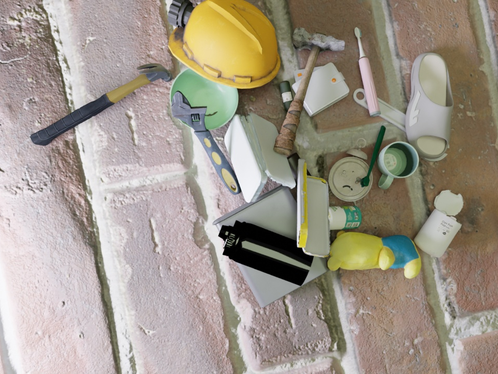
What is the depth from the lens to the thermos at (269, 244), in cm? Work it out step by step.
Edge pixels: (219, 233), (310, 267)
Actual span parallel to the image plane ≈ 20.4 cm
Span in the image = √((310 - 219)² + (267 - 233)²) = 97 px
Focal length ≈ 480 px
Depth = focal length · actual span / span in the image = 480 · 20.4 / 97 = 100.9 cm
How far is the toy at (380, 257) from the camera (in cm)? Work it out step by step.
Edge pixels: (330, 249), (421, 258)
Actual span parallel to the image plane ≈ 20.9 cm
Span in the image = √((421 - 330)² + (258 - 249)²) = 91 px
Depth = focal length · actual span / span in the image = 480 · 20.9 / 91 = 110.2 cm
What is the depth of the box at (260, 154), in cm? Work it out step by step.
Edge pixels: (232, 118), (260, 194)
Actual span parallel to the image plane ≈ 18.3 cm
Span in the image = √((260 - 232)² + (194 - 118)²) = 81 px
Depth = focal length · actual span / span in the image = 480 · 18.3 / 81 = 108.4 cm
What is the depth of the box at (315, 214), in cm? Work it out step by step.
Edge pixels: (304, 160), (304, 253)
Actual span parallel to the image plane ≈ 19.9 cm
Span in the image = 253 - 160 = 93 px
Depth = focal length · actual span / span in the image = 480 · 19.9 / 93 = 102.7 cm
